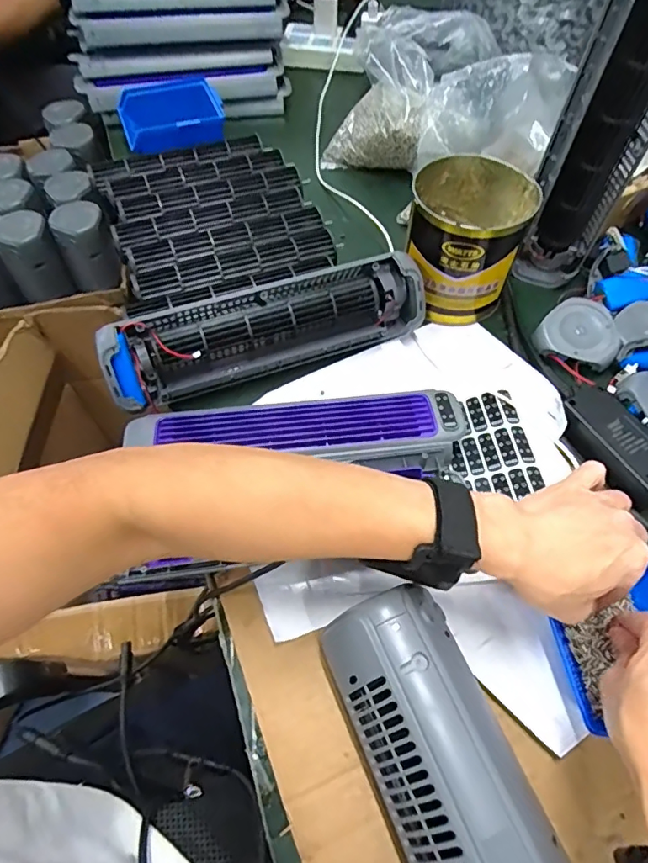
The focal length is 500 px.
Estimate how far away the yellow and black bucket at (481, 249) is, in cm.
52.9
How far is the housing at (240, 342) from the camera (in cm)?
49.1
